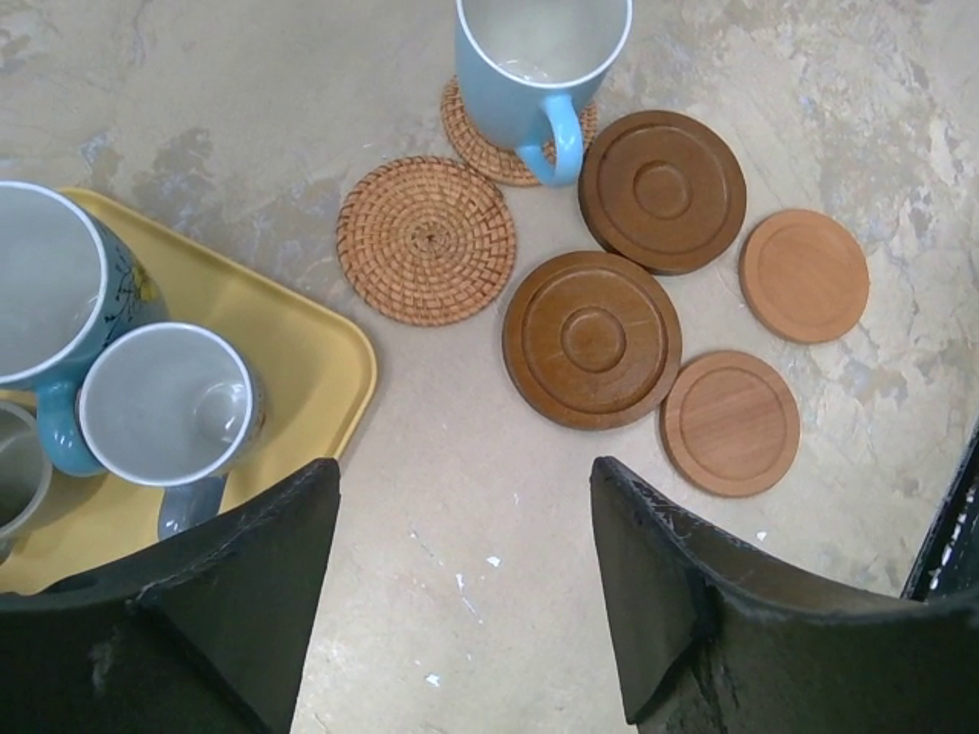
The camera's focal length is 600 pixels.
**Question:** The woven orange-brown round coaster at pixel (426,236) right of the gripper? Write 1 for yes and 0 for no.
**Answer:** 0

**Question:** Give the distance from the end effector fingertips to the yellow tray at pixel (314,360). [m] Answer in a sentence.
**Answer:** The Euclidean distance from the gripper fingertips to the yellow tray at pixel (314,360) is 0.218 m.

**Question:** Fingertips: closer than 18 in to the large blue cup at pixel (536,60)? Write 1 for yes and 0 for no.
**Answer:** 1

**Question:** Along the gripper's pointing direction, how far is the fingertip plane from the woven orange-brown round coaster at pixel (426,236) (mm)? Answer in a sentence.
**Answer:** The forward distance from the fingertips along the gripper's axis to the woven orange-brown round coaster at pixel (426,236) is 221 mm.

